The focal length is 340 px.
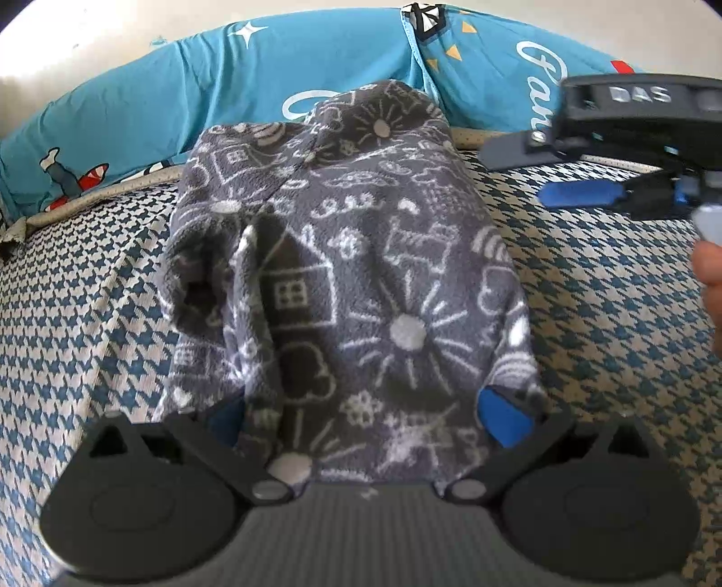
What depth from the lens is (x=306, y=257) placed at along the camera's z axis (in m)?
0.146

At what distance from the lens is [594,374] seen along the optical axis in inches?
6.28

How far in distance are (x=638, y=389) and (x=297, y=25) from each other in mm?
456

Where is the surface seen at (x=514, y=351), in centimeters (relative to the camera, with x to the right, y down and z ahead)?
(6.2, 1.8, 13.3)

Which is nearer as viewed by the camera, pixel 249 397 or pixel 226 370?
pixel 249 397

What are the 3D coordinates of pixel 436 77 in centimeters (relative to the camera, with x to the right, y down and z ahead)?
(7.6, -26.1, 30.6)

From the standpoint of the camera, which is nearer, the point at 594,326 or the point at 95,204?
the point at 594,326

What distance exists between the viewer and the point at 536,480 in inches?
2.30

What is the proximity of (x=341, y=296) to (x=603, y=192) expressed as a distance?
16.1 cm

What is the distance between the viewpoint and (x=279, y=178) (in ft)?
0.566

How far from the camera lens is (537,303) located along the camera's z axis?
194 millimetres

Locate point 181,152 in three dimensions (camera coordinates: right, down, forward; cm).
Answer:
(-22.6, -19.0, 32.7)

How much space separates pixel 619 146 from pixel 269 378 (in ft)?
0.549

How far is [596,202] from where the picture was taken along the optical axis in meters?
0.155

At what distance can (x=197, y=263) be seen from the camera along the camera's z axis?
14.2cm

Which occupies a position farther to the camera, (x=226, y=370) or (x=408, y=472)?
(x=226, y=370)

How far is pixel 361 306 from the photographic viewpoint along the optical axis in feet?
0.459

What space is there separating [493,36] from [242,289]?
16.20 inches

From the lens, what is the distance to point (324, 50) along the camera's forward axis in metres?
0.288

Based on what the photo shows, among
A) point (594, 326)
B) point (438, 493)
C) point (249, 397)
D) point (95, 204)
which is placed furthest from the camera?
point (95, 204)

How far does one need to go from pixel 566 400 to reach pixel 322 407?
0.411 ft

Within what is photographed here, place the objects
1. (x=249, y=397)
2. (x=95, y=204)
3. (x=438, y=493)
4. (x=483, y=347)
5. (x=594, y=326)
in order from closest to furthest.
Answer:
1. (x=438, y=493)
2. (x=249, y=397)
3. (x=483, y=347)
4. (x=594, y=326)
5. (x=95, y=204)

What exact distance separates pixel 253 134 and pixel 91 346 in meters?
0.188
